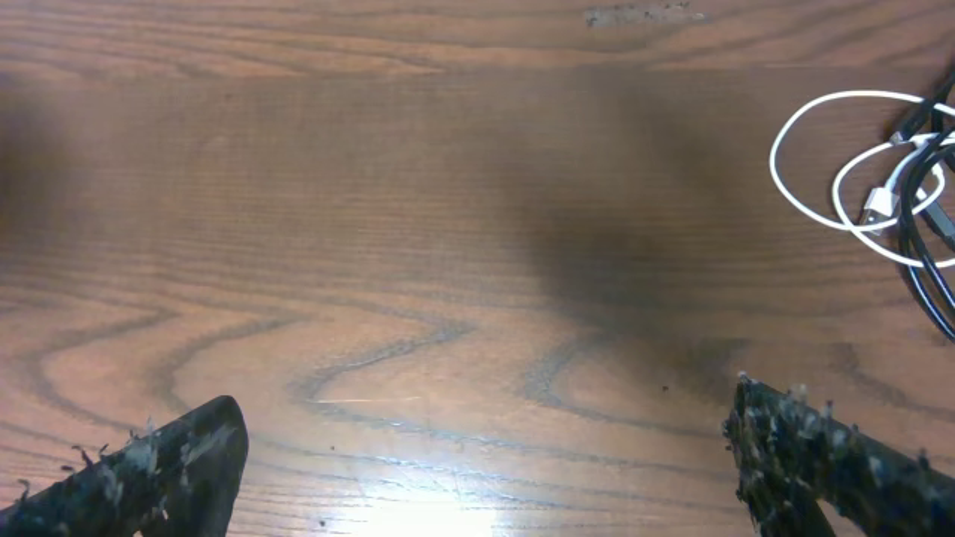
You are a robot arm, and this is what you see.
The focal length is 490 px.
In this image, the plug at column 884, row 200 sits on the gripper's right.
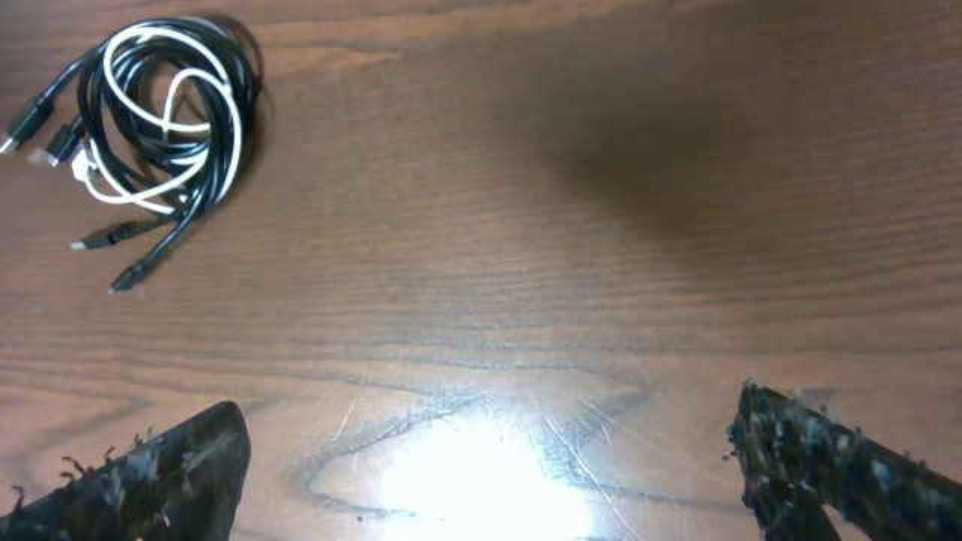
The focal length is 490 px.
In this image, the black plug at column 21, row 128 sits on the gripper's left.
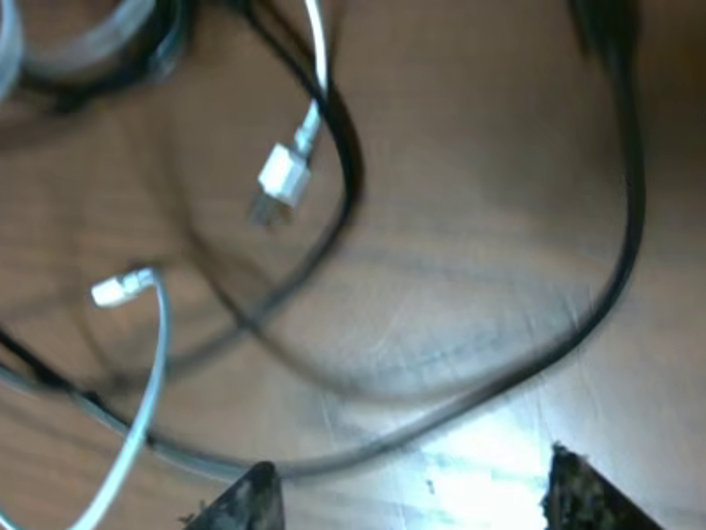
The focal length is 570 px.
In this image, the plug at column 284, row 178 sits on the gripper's left.
